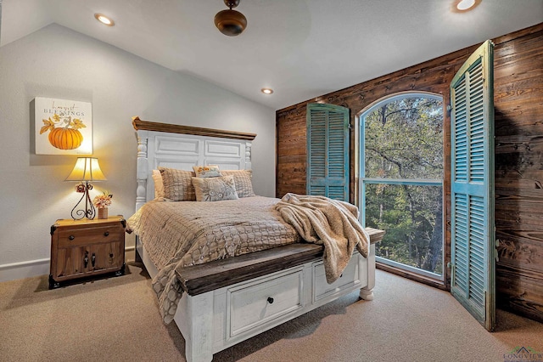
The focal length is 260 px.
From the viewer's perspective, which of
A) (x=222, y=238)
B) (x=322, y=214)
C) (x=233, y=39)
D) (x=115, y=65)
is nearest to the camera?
(x=222, y=238)

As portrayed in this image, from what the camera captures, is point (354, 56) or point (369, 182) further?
point (369, 182)

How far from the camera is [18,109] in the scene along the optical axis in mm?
2818

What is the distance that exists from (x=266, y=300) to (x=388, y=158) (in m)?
2.38

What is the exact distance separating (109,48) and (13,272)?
110 inches

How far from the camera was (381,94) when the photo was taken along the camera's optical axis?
3135 mm

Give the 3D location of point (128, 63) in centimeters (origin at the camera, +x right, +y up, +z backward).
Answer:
(-188, 154, -342)

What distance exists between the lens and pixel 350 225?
6.88 ft

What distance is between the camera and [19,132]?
2.82m

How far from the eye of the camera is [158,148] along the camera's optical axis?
346 centimetres

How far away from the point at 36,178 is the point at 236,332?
114 inches

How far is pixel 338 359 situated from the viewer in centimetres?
164

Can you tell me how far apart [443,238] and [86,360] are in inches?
124

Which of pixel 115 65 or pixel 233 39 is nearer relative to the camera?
pixel 233 39

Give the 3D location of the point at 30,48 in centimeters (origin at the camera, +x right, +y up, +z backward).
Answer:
(-266, 146, -287)

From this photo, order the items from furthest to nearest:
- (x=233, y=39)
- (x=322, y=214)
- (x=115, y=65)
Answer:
(x=115, y=65) → (x=233, y=39) → (x=322, y=214)

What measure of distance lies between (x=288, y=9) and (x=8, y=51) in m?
3.00

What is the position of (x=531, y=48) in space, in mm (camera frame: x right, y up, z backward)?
(2096, 1070, -2098)

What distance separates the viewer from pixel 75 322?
1990 millimetres

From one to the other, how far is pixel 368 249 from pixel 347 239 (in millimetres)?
305

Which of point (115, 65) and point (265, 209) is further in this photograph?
point (115, 65)

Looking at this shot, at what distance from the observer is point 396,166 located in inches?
124

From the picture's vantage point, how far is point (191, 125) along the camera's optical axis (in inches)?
152
